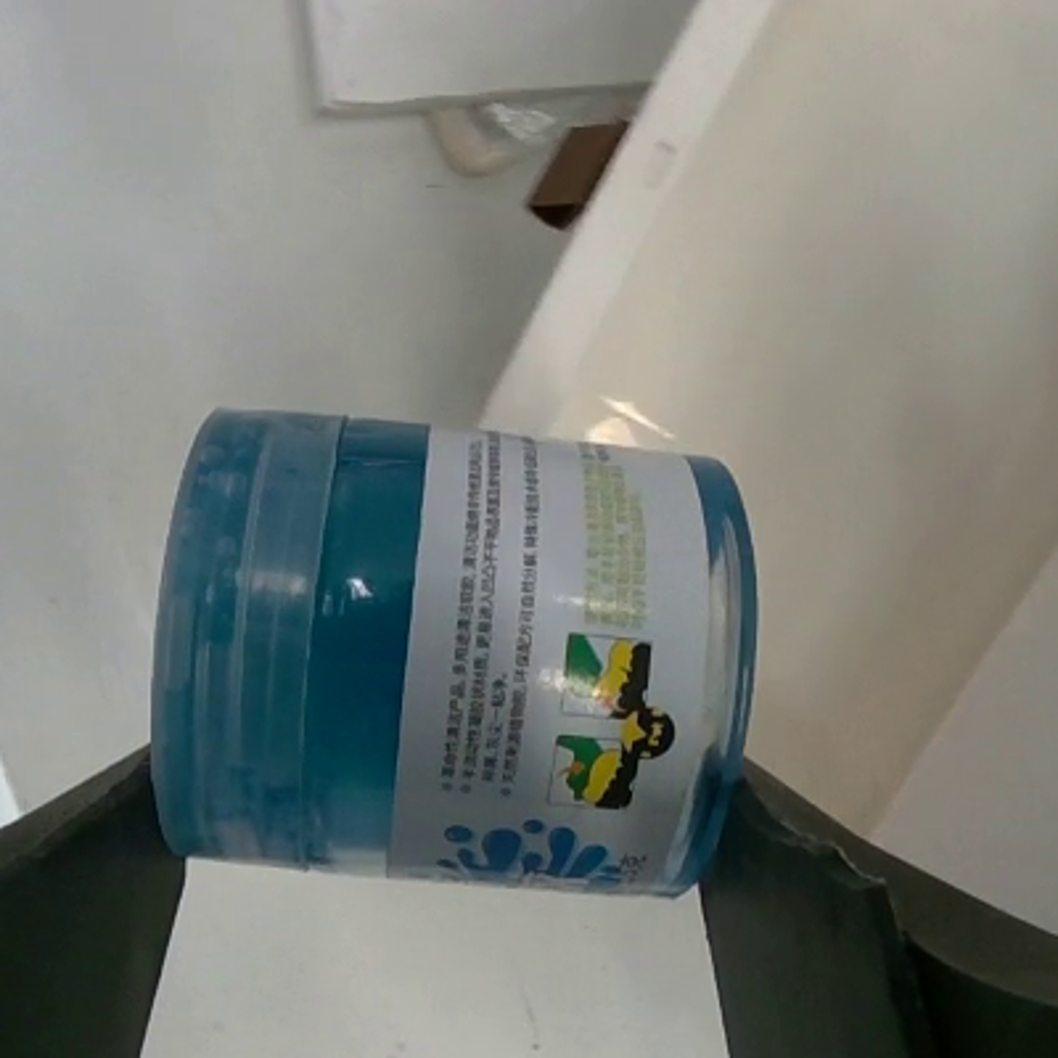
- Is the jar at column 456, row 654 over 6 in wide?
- no
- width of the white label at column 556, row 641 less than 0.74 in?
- no
